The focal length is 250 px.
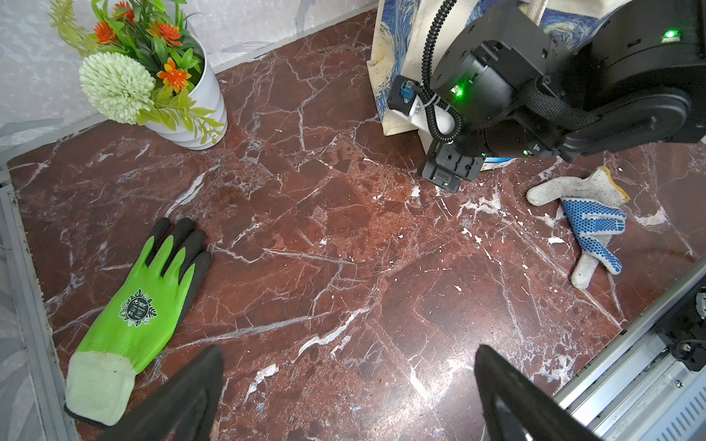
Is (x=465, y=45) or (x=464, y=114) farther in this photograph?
(x=464, y=114)

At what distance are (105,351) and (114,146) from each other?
296 millimetres

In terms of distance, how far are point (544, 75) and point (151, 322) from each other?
48.3 cm

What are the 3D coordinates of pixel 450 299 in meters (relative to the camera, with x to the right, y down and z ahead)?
(0.150, 0.114, 0.375)

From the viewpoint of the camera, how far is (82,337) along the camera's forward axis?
33.0cm

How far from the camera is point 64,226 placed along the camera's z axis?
368 millimetres

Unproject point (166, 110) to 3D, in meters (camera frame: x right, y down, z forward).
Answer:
(-0.217, -0.119, 0.290)

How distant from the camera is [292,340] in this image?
346mm

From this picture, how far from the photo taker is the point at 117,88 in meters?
0.254

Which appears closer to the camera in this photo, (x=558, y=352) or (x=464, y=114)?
(x=464, y=114)

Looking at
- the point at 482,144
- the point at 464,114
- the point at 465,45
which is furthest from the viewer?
the point at 482,144

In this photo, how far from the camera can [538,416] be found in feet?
0.210

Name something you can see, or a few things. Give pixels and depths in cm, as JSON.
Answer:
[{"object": "green glove", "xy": [142, 302], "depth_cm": 32.9}]

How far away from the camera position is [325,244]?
0.385m

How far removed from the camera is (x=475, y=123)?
0.736ft

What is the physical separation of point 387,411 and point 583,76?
1.300 ft

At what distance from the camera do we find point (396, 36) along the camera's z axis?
1.216 ft

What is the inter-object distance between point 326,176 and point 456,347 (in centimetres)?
31.3
